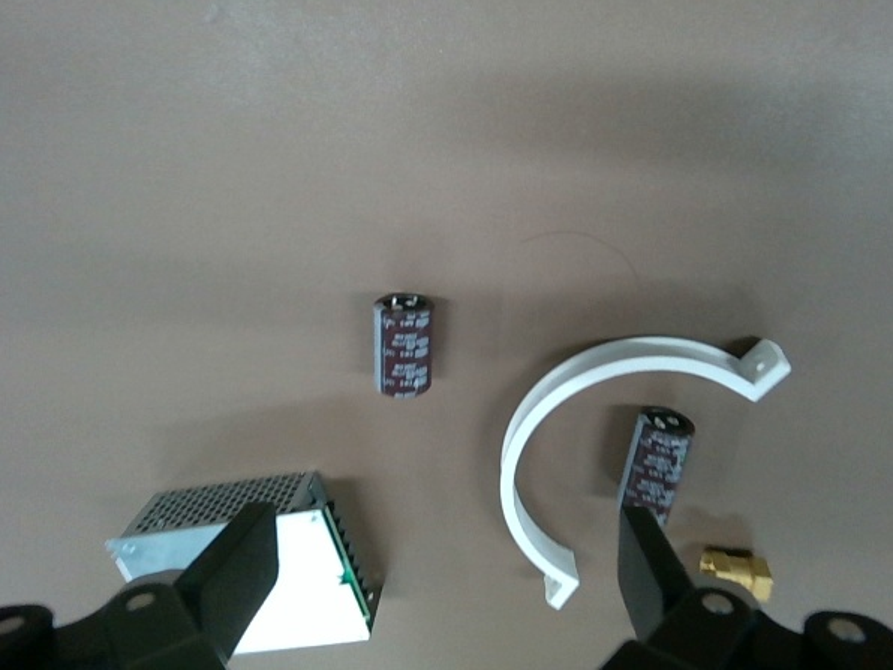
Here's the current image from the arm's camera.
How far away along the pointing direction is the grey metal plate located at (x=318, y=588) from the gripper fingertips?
156 millimetres.
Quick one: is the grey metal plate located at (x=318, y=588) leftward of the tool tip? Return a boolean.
True
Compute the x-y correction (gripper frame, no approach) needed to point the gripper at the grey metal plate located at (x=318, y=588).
Left by 85 millimetres; down by 107 millimetres.
